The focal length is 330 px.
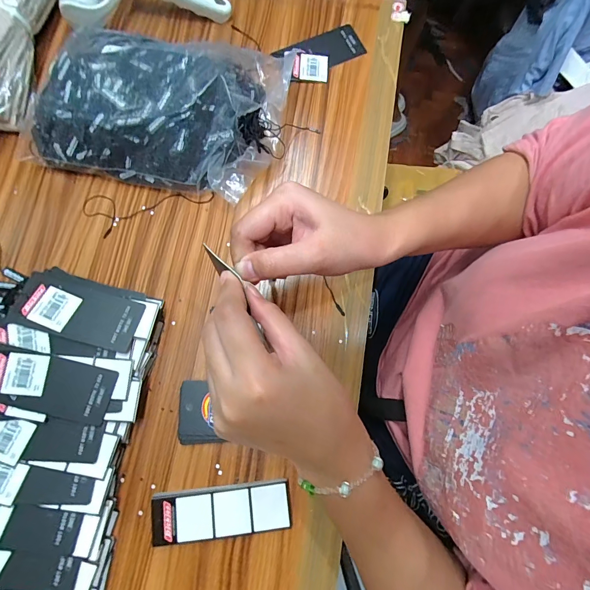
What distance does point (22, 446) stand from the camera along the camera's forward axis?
286mm

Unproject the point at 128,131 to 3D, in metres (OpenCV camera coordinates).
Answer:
(-0.171, -0.168, 0.344)

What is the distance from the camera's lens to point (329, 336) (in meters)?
0.335

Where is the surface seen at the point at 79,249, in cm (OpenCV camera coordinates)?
(-23.1, -4.9, 35.8)

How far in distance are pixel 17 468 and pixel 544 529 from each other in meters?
0.381

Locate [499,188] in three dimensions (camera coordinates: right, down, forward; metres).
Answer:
(0.176, -0.092, 0.288)

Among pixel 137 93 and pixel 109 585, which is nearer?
pixel 109 585

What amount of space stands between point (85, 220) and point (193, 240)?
12.3cm

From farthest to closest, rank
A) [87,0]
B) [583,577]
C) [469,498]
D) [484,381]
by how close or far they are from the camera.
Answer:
[87,0] → [484,381] → [469,498] → [583,577]

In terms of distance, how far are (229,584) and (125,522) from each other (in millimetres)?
106

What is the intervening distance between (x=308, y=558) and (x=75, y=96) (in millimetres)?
487

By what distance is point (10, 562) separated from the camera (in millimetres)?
265

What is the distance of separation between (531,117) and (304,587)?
3.375ft

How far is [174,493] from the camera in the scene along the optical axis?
0.298 m

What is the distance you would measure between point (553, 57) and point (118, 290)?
97.6cm

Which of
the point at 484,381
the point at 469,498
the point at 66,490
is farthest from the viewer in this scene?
the point at 66,490

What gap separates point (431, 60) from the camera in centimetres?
155.8

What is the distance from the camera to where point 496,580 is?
200 millimetres

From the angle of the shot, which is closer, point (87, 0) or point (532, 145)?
point (532, 145)

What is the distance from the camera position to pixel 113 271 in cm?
35.1

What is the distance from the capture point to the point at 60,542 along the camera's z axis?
0.270 meters

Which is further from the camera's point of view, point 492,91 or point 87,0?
point 492,91

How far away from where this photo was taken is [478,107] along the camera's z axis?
1301 millimetres
